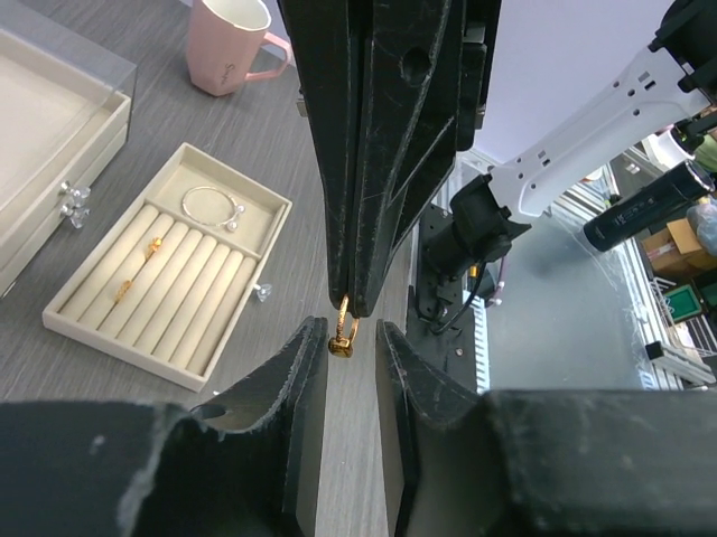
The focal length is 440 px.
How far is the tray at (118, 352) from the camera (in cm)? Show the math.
Physical size ≈ 13.3 cm
Edge pixels: (109, 231), (246, 300)
Size in the image = sqrt((246 - 109)^2 + (300 - 231)^2) = 153 px
Depth = focal length * physical size / size in the image = 440 * 13.3 / 153 = 38.2 cm
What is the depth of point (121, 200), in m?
0.43
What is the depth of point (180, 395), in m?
0.37
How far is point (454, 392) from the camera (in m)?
0.08
